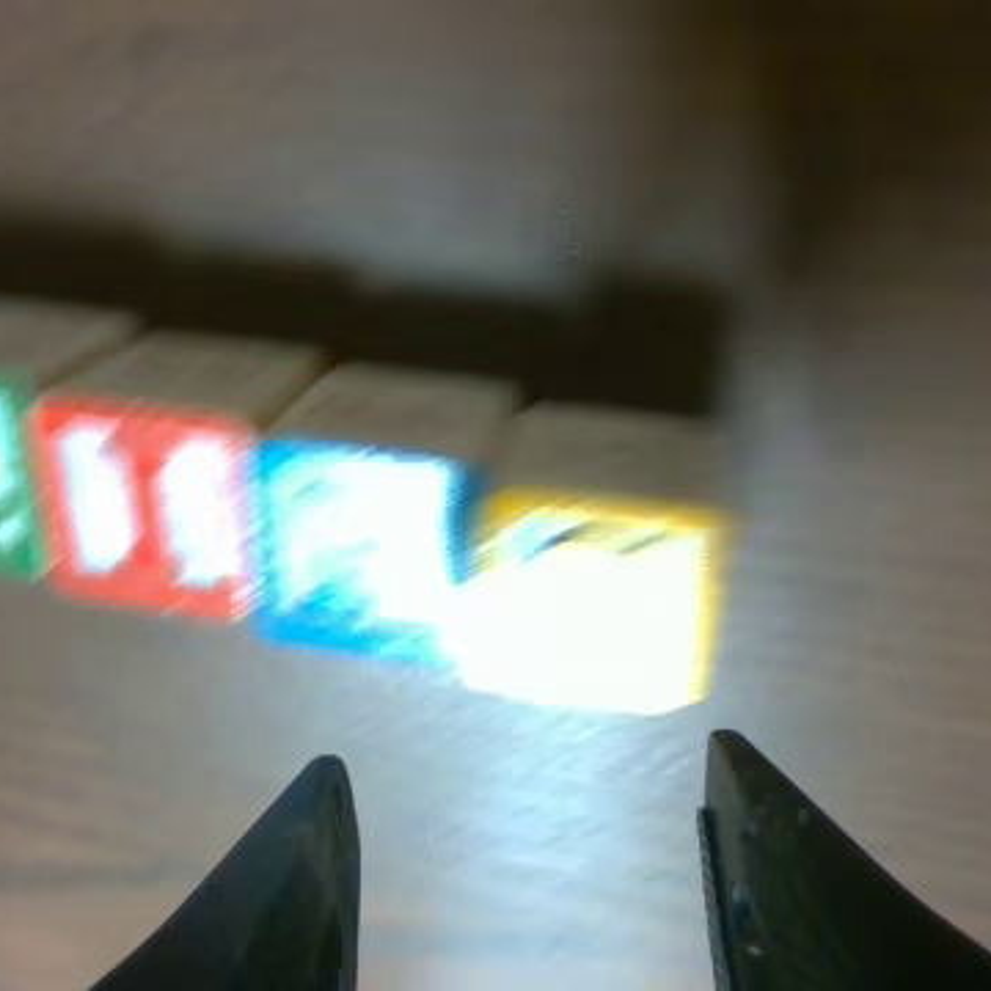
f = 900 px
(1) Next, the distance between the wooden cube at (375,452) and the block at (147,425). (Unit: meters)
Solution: around 0.030 meters
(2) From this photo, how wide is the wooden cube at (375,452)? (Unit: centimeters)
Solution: around 2.7 centimeters
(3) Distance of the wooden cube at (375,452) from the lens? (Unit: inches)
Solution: around 4.4 inches
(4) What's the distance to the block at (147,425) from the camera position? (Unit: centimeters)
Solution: around 11.4 centimeters
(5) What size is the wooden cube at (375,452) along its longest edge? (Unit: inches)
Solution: around 1.6 inches
